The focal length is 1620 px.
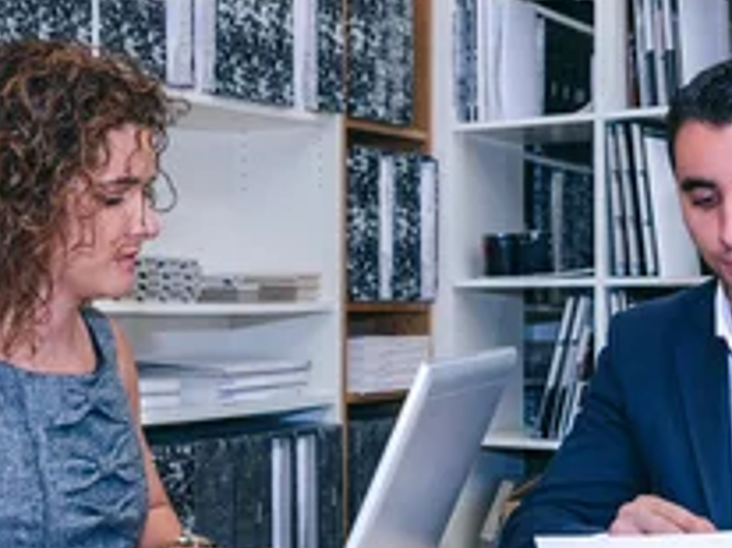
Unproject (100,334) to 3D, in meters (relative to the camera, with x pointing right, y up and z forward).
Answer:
(-0.32, -0.07, 1.95)

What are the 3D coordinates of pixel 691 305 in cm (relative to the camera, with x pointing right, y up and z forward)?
(41, -4, 209)

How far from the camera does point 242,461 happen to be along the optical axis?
120 inches

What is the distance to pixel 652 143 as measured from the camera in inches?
138

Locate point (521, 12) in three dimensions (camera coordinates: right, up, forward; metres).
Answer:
(0.35, 0.59, 3.81)

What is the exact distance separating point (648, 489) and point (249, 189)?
160 centimetres

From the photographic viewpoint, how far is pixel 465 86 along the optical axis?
3.82 meters

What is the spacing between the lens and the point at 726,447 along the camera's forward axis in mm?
1964

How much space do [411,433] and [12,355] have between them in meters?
0.64

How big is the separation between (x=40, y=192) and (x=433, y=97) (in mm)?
2123

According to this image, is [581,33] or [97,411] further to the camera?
[581,33]

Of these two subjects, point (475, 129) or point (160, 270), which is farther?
point (475, 129)

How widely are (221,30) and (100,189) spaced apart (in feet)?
4.25

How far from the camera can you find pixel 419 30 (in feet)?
12.5

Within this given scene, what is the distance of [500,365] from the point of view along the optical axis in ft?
5.10

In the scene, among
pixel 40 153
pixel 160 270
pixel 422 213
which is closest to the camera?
pixel 40 153

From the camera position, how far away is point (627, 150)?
354 cm

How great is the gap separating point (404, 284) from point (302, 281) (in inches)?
14.8

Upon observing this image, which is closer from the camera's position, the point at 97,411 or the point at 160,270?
the point at 97,411

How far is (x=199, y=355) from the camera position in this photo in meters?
3.36

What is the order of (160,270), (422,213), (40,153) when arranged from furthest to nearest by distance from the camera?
1. (422,213)
2. (160,270)
3. (40,153)

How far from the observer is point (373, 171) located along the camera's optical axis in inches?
139

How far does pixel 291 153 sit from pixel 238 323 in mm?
376
